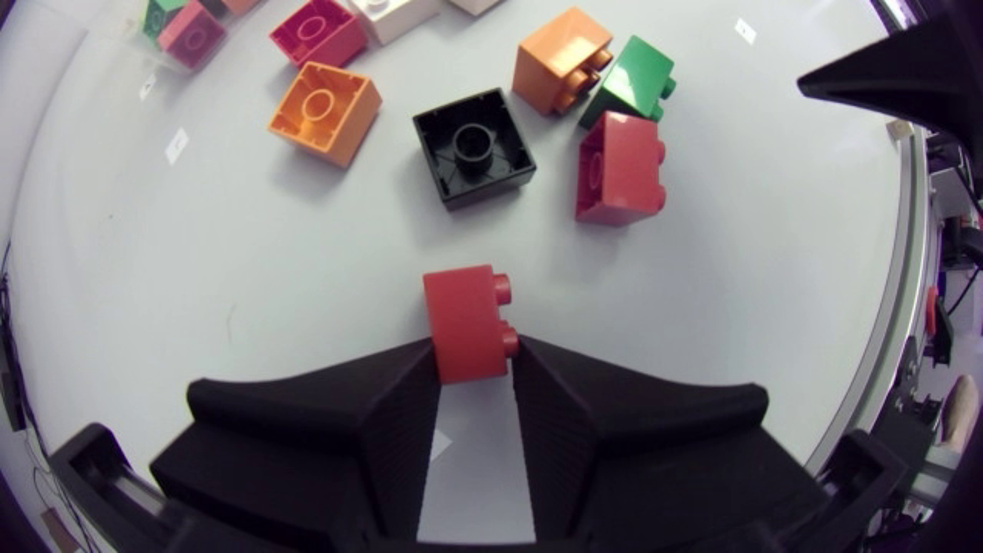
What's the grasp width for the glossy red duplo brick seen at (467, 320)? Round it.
2 cm

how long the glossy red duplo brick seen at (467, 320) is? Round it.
3 cm

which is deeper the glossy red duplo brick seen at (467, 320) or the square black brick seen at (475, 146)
the square black brick

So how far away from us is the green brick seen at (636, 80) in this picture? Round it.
10 cm

